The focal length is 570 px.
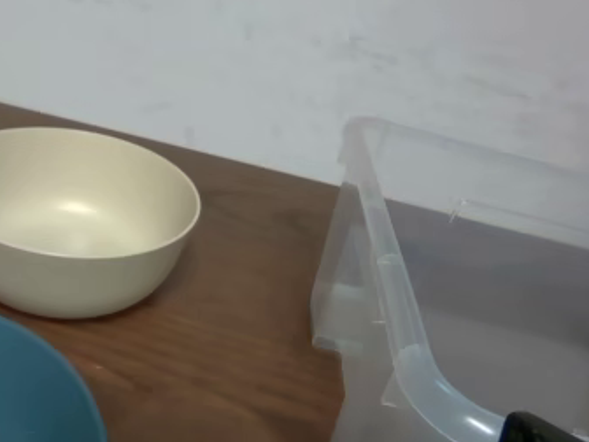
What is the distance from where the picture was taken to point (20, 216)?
1.294ft

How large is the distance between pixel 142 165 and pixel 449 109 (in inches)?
12.75

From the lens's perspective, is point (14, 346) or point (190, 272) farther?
point (190, 272)

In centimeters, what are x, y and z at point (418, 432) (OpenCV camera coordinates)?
(3.5, 6.2, 17.0)

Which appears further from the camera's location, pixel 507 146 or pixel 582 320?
pixel 507 146

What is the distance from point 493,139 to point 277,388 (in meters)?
0.382

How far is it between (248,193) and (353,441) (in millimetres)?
334

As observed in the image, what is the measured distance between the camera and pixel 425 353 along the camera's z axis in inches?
7.16

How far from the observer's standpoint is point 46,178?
409 millimetres

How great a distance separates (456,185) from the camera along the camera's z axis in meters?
0.410

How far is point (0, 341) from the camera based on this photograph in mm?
246

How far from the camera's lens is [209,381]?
0.329 m

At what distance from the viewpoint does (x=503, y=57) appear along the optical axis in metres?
0.569

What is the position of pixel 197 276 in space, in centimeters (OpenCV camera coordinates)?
(-7.2, 4.1, 41.3)

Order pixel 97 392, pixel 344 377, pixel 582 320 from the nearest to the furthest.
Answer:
pixel 97 392, pixel 344 377, pixel 582 320

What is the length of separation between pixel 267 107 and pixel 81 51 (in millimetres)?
195

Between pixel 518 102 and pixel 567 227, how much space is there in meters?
0.201

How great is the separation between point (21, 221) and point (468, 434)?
13.49 inches

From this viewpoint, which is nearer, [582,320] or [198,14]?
[582,320]

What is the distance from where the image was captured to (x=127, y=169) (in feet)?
1.373

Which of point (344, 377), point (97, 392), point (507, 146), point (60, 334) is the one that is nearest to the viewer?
point (97, 392)

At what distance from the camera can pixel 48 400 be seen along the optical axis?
9.32 inches

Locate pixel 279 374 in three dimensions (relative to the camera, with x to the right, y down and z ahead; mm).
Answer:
(-10, 95, 352)
